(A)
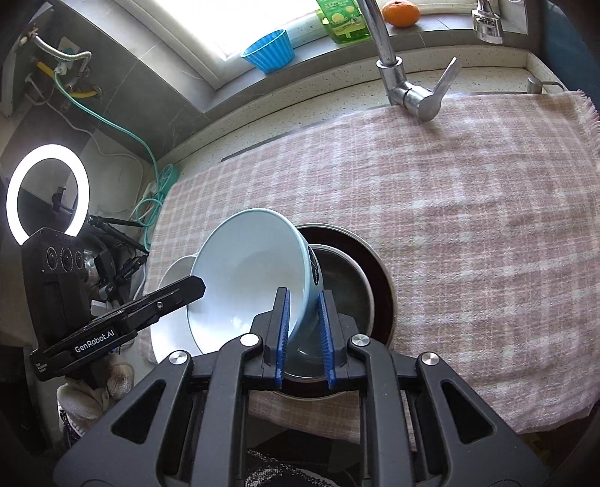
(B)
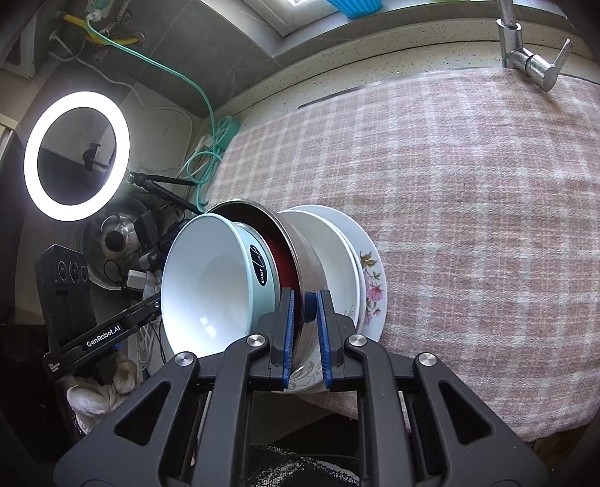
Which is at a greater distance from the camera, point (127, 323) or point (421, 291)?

point (421, 291)

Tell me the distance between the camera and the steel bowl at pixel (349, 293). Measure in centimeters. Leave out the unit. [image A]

16.4

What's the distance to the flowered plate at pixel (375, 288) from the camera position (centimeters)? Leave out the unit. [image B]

18.7

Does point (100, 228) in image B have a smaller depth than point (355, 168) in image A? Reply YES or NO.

NO

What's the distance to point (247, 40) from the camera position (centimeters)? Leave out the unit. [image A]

42.2

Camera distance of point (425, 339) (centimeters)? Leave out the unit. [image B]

16.8

